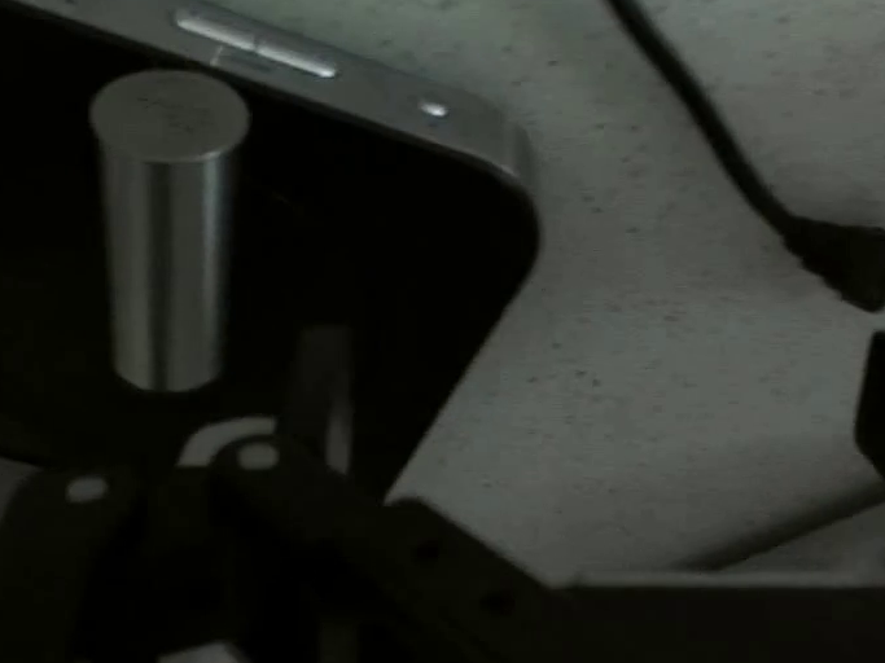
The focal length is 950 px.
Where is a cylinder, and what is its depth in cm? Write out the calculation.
Position in the image: (166, 113)
Edge pixels: (105, 230), (231, 230)
Apparent size = 231 - 105 = 126 px
True size ~ 2.8 cm
Depth = focal length * true size / apparent size = 950 * 2.8 / 126 = 21.1 cm
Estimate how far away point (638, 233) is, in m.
0.300
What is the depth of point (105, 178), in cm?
20.8
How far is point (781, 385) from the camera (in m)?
0.345
